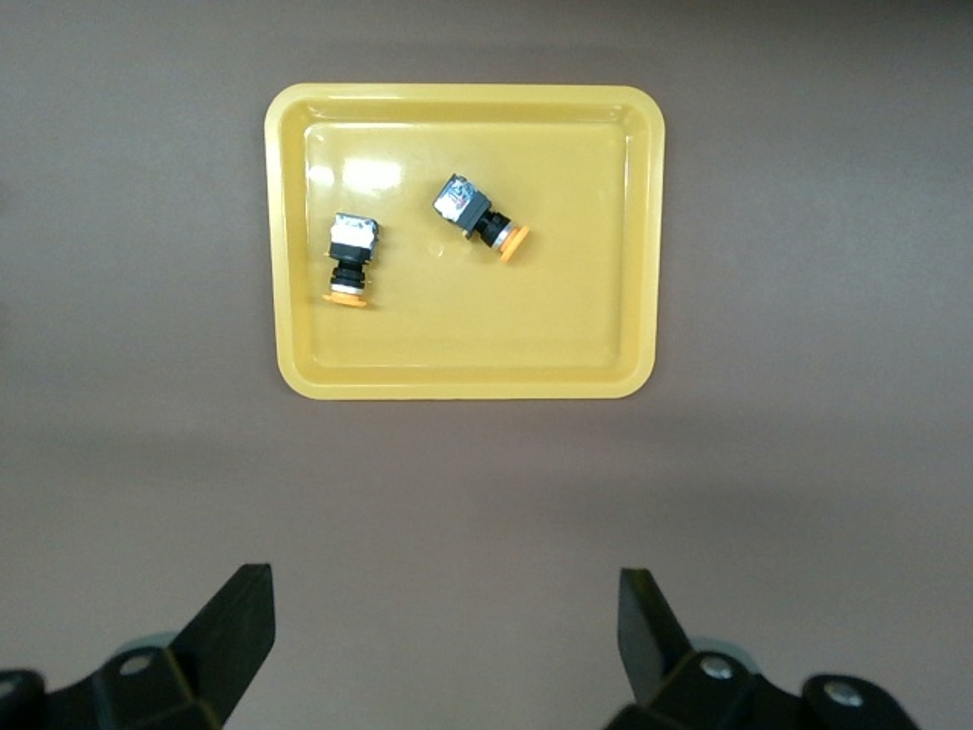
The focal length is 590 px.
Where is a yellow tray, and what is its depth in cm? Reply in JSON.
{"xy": [555, 323], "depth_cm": 54.5}
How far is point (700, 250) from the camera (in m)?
0.536
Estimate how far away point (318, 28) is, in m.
0.499
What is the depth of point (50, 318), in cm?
53.1
